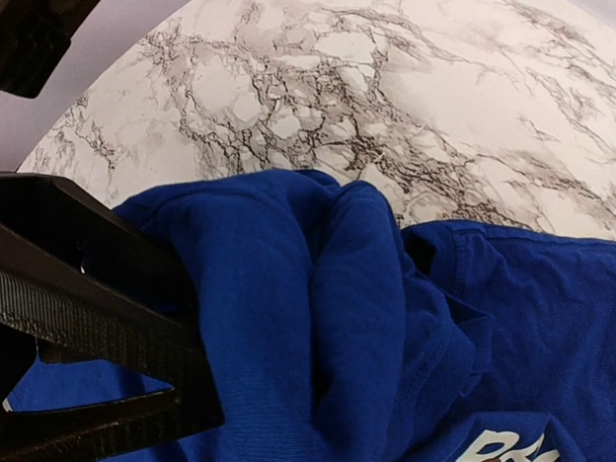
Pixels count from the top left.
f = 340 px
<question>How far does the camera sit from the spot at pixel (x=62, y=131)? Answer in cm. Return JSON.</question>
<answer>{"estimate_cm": 33.9}</answer>
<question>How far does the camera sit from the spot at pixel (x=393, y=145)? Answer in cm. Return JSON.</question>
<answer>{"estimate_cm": 22.3}</answer>
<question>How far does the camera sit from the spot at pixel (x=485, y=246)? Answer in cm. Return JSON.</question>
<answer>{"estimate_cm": 17.2}</answer>
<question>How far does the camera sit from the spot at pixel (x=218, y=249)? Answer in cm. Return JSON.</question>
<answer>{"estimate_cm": 7.8}</answer>
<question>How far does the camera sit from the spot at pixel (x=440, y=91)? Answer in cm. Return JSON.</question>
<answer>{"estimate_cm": 23.0}</answer>
